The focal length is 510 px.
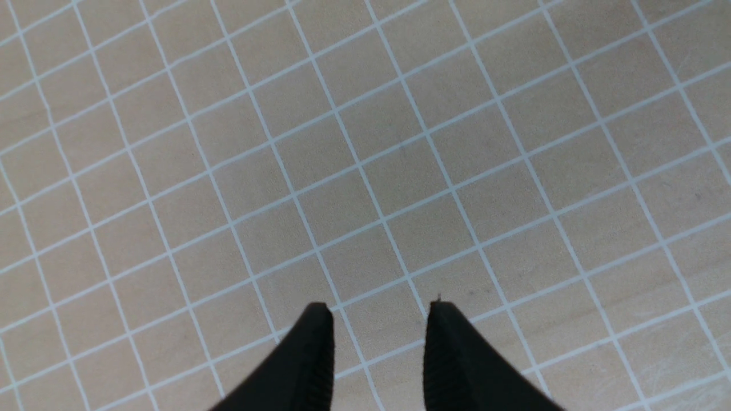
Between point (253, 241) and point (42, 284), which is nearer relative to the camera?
point (253, 241)

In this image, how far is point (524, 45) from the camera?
319 mm

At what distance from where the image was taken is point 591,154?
0.31 m

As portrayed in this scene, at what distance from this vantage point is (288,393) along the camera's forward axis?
7.8 cm

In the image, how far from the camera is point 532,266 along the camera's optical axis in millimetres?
311

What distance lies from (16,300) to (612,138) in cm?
41.5

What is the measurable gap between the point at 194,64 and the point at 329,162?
0.12 meters

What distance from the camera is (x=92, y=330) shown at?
35.8cm

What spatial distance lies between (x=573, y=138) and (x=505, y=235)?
7.1 cm

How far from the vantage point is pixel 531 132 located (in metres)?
0.32

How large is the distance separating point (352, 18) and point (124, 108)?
0.560ft

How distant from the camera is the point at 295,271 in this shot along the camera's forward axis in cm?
33.6

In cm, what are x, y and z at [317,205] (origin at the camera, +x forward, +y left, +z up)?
(33.6, 3.3, 0.4)

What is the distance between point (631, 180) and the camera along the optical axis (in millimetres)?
305

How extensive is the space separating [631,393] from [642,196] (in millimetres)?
114

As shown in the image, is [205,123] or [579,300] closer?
[579,300]

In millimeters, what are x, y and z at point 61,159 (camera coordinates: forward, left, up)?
(370, 218, 37)

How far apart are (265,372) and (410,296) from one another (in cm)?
24.3

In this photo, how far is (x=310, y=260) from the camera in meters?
0.34

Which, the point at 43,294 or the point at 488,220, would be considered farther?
the point at 43,294

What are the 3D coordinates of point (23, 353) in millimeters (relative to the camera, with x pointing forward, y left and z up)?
(366, 244, -101)
